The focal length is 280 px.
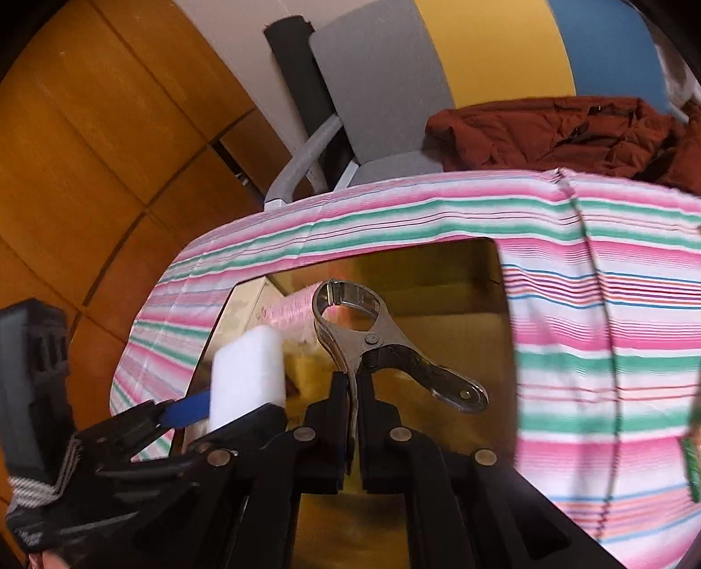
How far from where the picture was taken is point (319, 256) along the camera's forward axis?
13.32 inches

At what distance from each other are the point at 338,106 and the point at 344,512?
38.54 inches

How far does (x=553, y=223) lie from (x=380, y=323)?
0.715 ft

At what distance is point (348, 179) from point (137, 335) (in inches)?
31.45

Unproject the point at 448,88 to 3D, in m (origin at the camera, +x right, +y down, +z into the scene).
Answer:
(0.271, -0.557, 0.591)

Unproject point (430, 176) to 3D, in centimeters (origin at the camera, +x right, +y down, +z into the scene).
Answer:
(10.8, -15.0, 34.5)

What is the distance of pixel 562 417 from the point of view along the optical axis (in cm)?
12.4

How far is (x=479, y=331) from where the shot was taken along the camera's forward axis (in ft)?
0.63

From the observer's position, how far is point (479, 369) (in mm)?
175

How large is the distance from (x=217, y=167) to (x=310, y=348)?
3.317 ft

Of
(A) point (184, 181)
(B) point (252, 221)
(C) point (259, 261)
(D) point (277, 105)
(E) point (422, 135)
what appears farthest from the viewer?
(D) point (277, 105)

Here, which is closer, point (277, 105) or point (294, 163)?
point (294, 163)

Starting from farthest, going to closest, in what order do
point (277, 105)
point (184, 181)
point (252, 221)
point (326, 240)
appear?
point (277, 105), point (184, 181), point (252, 221), point (326, 240)

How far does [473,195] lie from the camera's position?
281 millimetres

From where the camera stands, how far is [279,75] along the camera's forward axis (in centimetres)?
94.0

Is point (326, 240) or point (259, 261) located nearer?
point (326, 240)

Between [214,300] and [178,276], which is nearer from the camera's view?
[214,300]

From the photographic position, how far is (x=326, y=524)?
0.15 m

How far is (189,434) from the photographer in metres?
0.17

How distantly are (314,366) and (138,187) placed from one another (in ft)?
2.94

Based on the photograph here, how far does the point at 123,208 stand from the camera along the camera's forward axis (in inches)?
24.24

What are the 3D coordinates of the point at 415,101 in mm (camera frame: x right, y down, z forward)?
(189, -541, 663)

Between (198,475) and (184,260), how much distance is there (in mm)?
684
